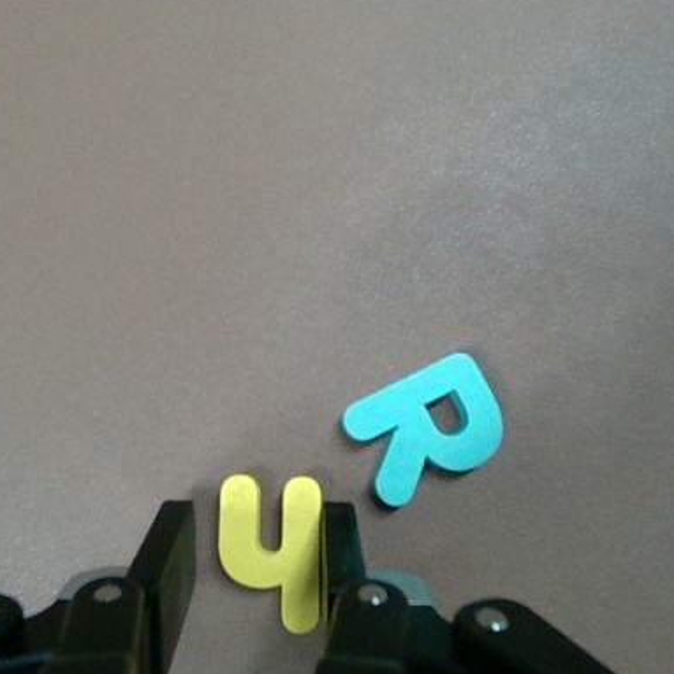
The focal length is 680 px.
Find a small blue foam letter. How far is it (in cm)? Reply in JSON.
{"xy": [398, 410], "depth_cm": 16.0}
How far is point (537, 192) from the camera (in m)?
0.17
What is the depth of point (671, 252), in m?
0.17
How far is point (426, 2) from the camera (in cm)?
18.6
